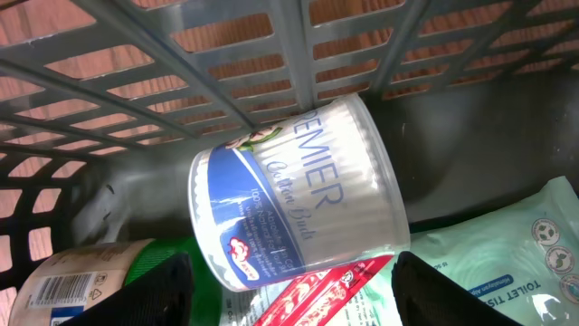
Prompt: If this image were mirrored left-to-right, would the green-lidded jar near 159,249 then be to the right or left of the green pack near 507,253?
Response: right

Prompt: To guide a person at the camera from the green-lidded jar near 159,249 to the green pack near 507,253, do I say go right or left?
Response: right

